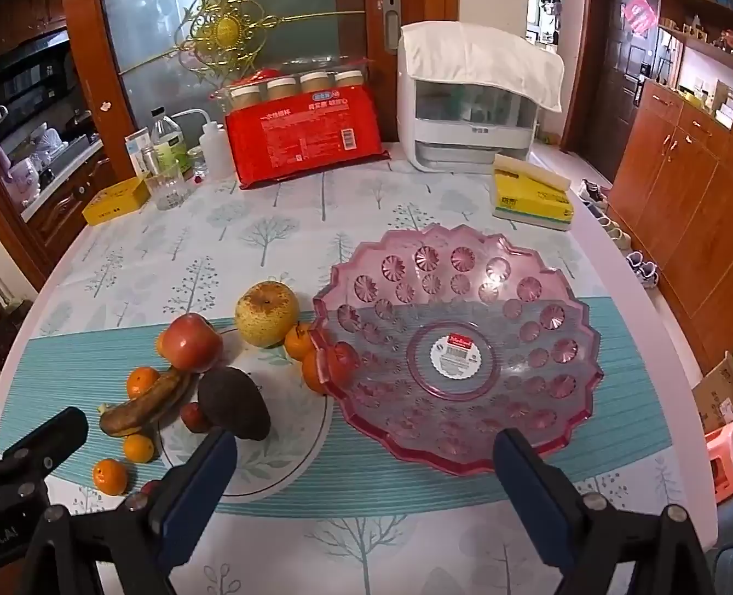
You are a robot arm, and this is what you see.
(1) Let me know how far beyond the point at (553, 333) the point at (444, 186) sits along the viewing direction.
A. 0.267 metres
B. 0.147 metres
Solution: A. 0.267 metres
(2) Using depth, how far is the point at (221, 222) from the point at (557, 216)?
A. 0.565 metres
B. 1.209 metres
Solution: A. 0.565 metres
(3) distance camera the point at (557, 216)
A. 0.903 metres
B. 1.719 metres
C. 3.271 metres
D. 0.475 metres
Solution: D. 0.475 metres
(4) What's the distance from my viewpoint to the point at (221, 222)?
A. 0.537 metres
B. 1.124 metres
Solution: A. 0.537 metres
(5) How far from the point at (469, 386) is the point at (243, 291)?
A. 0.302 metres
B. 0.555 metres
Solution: A. 0.302 metres
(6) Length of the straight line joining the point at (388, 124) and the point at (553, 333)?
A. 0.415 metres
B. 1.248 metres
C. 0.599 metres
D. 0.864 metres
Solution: C. 0.599 metres
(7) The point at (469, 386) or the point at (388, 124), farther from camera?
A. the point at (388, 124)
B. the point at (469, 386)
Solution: A. the point at (388, 124)
